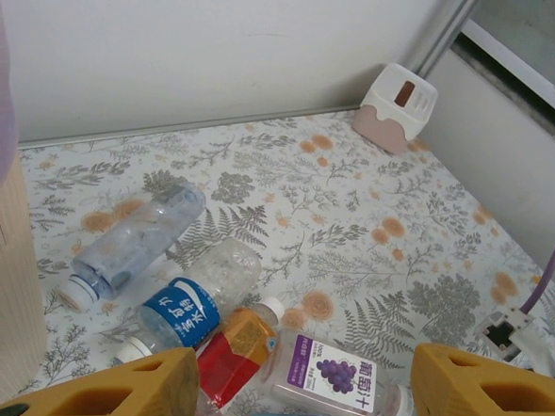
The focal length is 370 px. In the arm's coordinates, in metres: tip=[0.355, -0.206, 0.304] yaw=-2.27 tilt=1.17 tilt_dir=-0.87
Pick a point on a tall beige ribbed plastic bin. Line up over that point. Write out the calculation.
Tall beige ribbed plastic bin: at (22, 310)
Spot straight below the gripper: below the picture
Offset right in the picture: about -0.129 m
Offset up in the picture: about 0.079 m
Picture right, in the arm's axes = (cos(yaw), sin(yaw)) = (cos(-2.27), sin(-2.27)) = (-0.644, -0.765)
Picture up, in the arm's axes = (-sin(yaw), cos(yaw)) = (0.765, -0.644)
Move = offset right * picture right + offset up * picture up = -0.129 * (-0.644, -0.765) + 0.079 * (0.765, -0.644) = (0.144, 0.048) m
Goal = tip + move = (0.355, -0.206) + (0.144, 0.048) = (0.499, -0.158) m
Length of the move = sqrt(0.144^2 + 0.048^2) = 0.152 m
Lined up already (within 0.02 m)? 0.152 >= 0.02, so no
